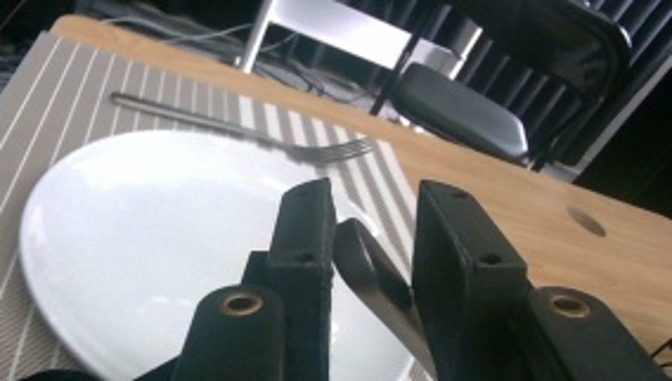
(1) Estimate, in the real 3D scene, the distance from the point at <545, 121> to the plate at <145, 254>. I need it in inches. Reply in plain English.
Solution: The vector from the point at <545, 121> to the plate at <145, 254> has a length of 96.3 inches.
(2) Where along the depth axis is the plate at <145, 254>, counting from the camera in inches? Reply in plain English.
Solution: The camera depth at the plate at <145, 254> is 9.9 inches.
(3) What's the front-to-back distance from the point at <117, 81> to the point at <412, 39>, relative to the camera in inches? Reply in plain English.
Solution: The point at <412, 39> is farther from the camera than the point at <117, 81> by 32.4 inches.
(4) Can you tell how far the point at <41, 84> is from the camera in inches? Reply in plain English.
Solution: The depth of the point at <41, 84> is 12.8 inches.
